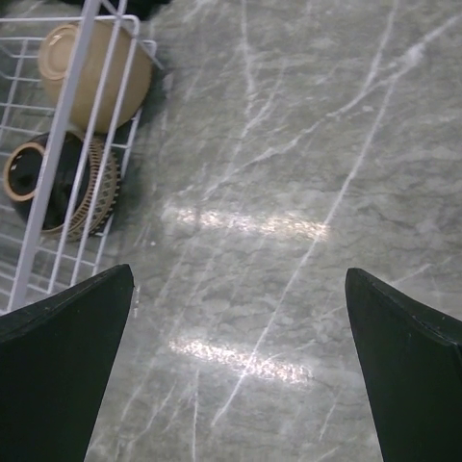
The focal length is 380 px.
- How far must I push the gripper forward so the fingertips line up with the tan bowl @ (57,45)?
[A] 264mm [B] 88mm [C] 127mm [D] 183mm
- [A]
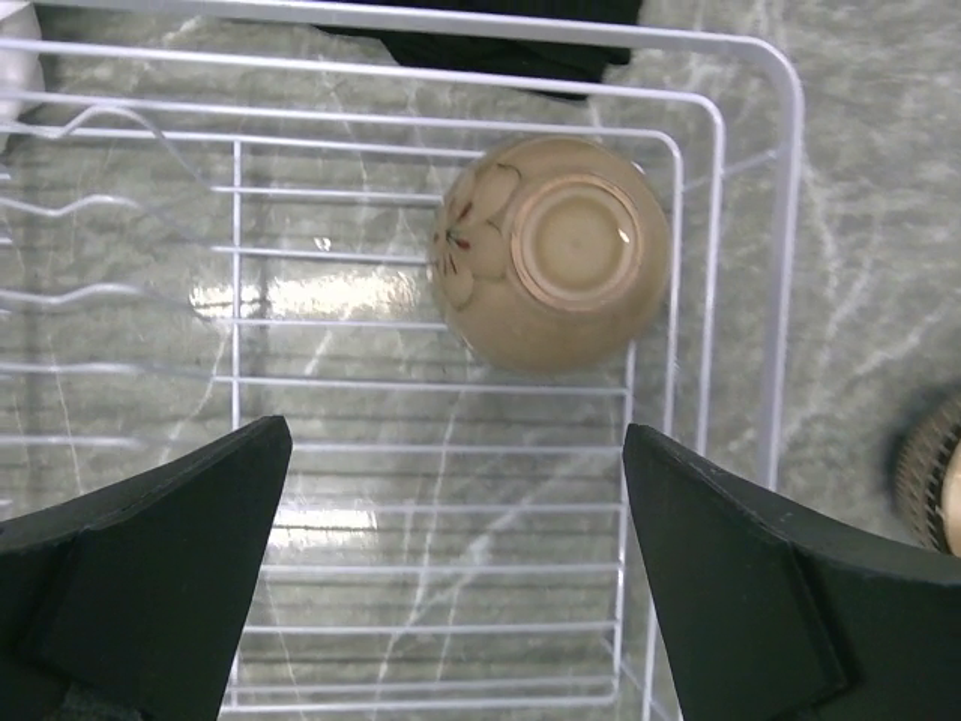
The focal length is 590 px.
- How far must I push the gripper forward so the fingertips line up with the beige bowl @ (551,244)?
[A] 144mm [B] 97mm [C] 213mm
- [B]
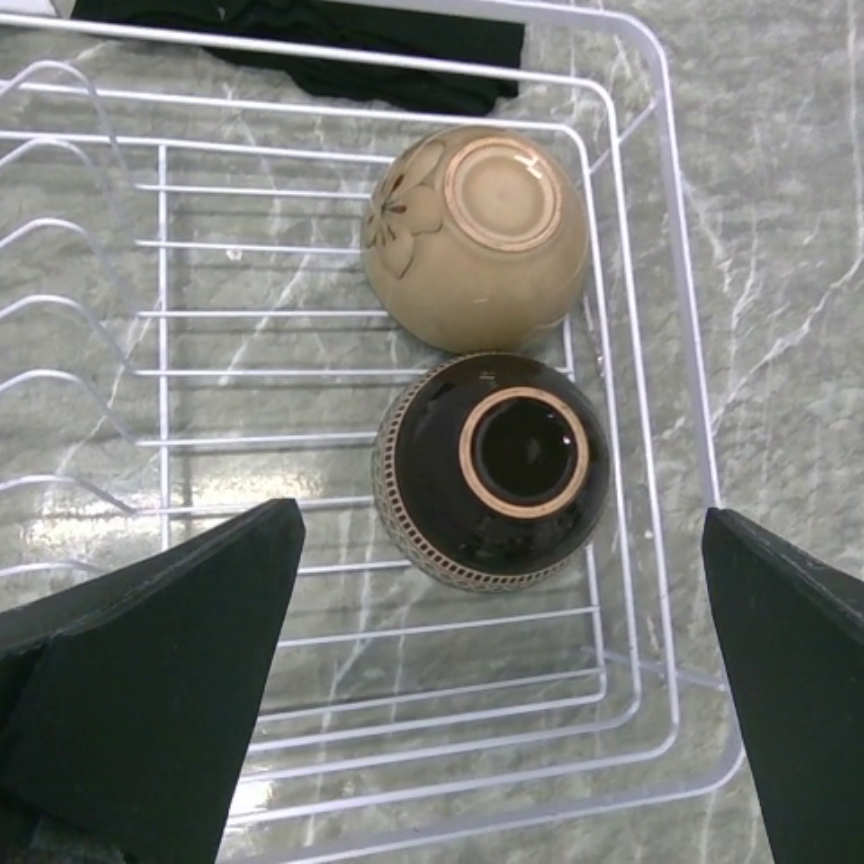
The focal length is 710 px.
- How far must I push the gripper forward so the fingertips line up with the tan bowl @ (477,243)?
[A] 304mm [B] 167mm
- [B]
